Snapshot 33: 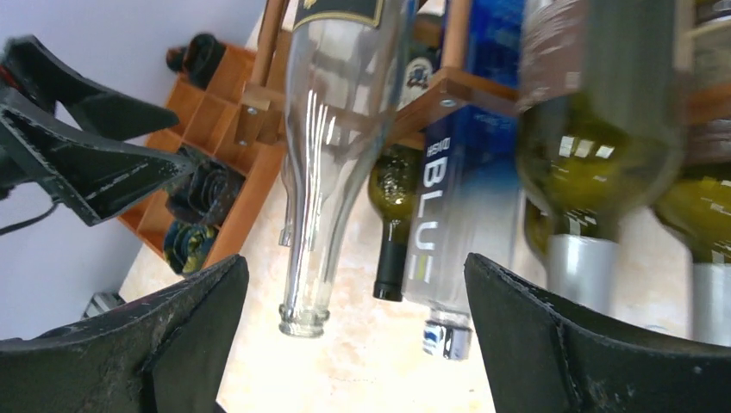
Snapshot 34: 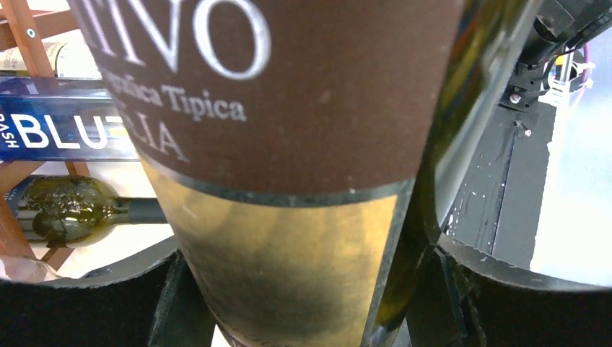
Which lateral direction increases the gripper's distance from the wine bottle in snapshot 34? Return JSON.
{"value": "right"}
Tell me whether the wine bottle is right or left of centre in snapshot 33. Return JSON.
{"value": "right"}
